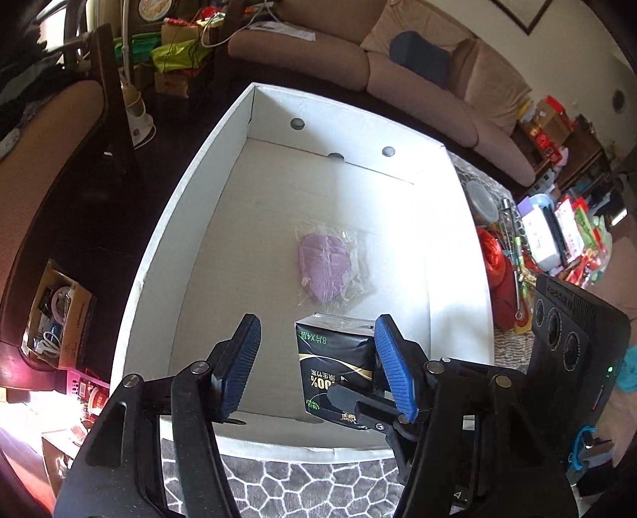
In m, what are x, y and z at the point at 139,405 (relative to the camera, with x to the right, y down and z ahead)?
(-0.057, 0.048, 0.053)

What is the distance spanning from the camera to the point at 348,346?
0.386 feet

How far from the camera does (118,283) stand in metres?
0.542

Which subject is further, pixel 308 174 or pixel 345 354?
pixel 308 174

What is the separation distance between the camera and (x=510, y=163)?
101.3 cm

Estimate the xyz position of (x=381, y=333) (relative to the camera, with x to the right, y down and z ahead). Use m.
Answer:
(0.029, 0.034, 0.104)

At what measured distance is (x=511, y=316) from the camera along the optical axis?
0.302 meters

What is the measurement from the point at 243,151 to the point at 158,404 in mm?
355

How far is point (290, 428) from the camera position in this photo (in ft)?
0.537

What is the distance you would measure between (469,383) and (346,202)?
0.309 metres

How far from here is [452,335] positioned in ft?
0.813

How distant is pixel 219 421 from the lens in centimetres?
6.4

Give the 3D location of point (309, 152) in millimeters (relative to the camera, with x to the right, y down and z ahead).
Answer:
(-12, -170, 374)

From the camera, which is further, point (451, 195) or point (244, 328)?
point (451, 195)

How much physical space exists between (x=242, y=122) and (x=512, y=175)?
1.540 metres

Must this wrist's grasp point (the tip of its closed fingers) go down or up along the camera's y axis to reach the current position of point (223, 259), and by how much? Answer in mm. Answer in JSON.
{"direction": "up", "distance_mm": 32}

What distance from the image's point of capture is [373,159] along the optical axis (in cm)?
37.3

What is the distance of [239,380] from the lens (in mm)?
83

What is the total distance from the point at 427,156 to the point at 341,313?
28.5cm

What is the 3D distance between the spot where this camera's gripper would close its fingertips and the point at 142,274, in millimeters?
118

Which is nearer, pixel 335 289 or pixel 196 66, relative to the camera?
pixel 335 289

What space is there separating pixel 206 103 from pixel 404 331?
1275 mm

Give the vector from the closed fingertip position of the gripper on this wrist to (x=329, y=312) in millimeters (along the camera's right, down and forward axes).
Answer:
(14, 27, 138)

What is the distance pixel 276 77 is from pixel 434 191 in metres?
0.867

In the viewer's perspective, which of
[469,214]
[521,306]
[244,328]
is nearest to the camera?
[244,328]

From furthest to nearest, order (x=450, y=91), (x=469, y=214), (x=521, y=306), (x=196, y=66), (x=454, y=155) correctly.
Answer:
(x=450, y=91) > (x=196, y=66) > (x=454, y=155) > (x=521, y=306) > (x=469, y=214)

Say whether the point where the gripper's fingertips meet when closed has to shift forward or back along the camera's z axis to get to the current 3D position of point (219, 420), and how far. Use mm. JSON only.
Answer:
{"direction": "back", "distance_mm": 67}
